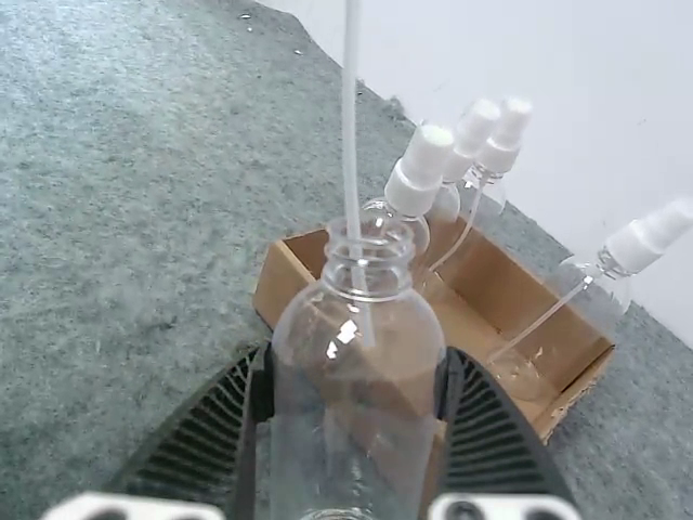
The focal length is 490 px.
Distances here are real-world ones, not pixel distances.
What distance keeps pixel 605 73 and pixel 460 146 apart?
0.808ft

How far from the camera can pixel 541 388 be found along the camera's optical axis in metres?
0.31

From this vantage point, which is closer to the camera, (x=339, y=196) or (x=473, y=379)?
(x=473, y=379)

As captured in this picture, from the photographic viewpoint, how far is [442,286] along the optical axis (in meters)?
0.35

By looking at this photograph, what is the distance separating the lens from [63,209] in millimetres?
288

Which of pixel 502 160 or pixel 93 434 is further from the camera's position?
pixel 502 160

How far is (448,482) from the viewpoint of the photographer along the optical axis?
87 millimetres

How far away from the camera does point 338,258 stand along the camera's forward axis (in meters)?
0.12

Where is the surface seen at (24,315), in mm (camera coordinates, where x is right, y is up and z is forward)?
(-160, -26, 236)

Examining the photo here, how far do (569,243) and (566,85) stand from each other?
14.8 cm

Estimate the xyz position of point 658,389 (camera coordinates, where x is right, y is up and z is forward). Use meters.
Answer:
(0.223, -0.094, 0.361)

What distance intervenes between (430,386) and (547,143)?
0.41m

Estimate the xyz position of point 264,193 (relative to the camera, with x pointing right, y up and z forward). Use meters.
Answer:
(-0.068, 0.050, 0.361)

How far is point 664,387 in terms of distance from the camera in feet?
1.20

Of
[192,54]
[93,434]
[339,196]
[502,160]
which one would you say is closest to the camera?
[93,434]

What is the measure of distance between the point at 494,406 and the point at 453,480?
0.075 ft

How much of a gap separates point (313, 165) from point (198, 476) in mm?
347

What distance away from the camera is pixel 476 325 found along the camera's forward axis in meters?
0.34

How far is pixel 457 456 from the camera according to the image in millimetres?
92

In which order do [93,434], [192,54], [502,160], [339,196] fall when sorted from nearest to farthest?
[93,434] → [502,160] → [339,196] → [192,54]

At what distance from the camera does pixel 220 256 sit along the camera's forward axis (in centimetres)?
30.2

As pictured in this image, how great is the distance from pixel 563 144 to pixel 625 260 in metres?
0.25

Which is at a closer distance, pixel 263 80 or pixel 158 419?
pixel 158 419
